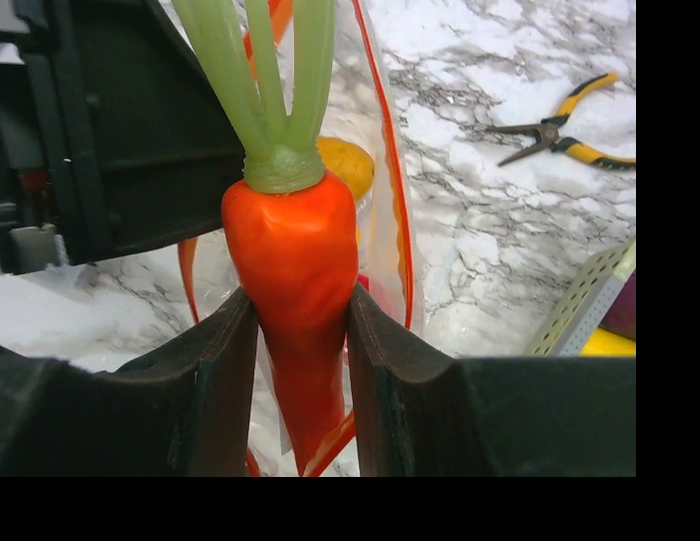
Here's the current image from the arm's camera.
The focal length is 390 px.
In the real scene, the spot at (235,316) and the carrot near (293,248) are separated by 2.5 cm, point to point.
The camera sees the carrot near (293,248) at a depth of 10.1 cm.
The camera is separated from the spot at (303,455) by 16.0 cm.
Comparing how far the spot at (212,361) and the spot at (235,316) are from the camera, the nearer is the spot at (212,361).
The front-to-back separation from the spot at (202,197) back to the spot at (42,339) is 22.1 cm.
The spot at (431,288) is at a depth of 36.2 cm.
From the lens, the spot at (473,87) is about 41.2 cm away.
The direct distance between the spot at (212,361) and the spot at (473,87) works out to 42.4 cm.
